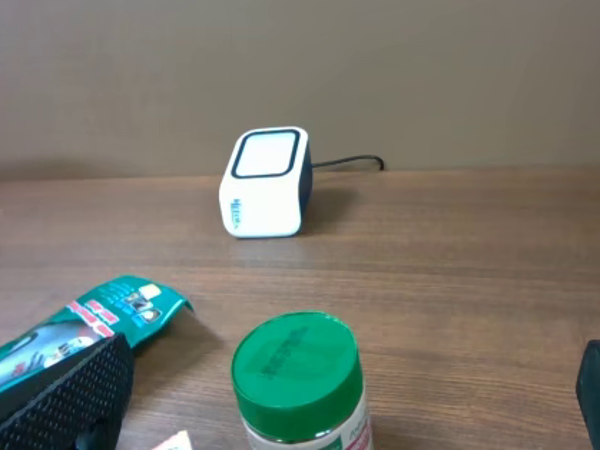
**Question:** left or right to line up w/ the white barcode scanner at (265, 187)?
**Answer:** left

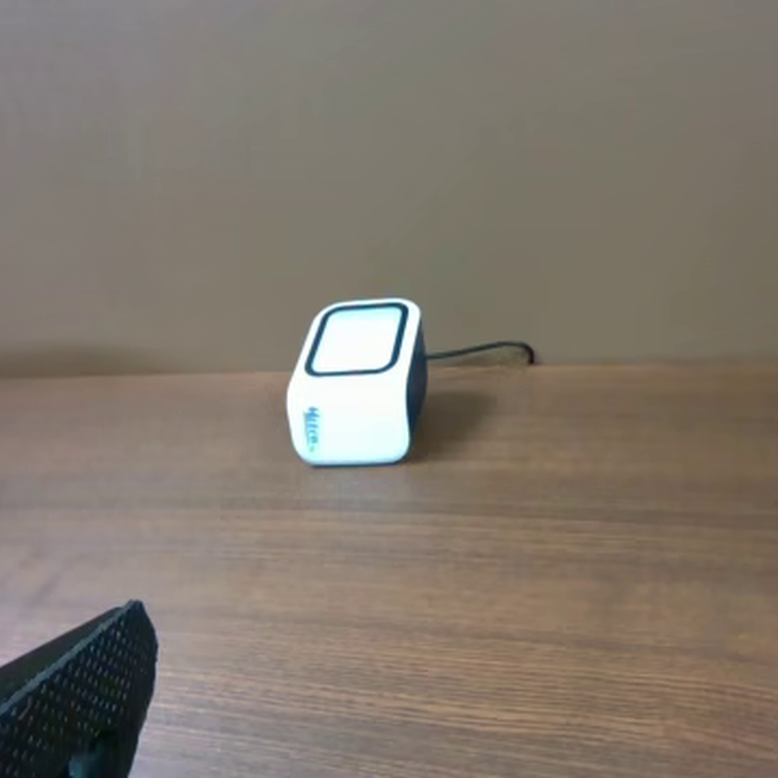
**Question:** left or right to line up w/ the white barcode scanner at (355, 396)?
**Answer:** left

